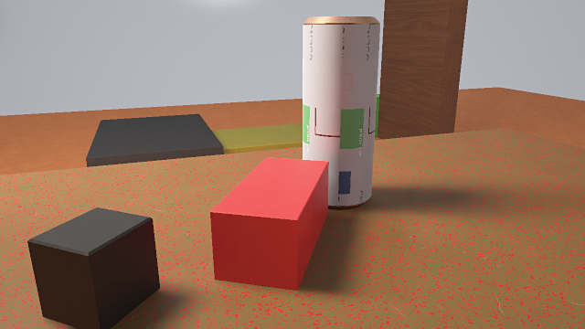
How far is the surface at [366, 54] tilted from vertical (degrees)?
0
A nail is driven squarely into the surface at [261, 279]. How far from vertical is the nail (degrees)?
90
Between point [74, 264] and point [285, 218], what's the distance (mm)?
93
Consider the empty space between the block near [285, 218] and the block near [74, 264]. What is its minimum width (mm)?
28
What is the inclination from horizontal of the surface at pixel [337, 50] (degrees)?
90
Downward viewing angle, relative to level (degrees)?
17
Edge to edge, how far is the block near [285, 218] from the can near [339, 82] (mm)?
5
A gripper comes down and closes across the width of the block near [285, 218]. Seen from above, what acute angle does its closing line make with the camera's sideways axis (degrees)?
13
